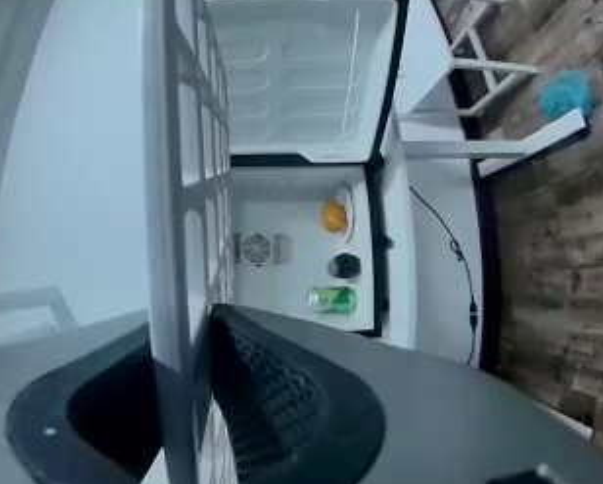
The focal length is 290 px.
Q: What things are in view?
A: White rack, orange round item, white plate, green can, dark round object, blue item on floor
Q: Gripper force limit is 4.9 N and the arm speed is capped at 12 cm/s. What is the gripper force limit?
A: 4.9 N
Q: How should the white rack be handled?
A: Grip it firmly and move it slowly so it doesn't hit anything nearby.
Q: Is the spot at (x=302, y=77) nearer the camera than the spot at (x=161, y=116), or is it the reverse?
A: The spot at (x=161, y=116)
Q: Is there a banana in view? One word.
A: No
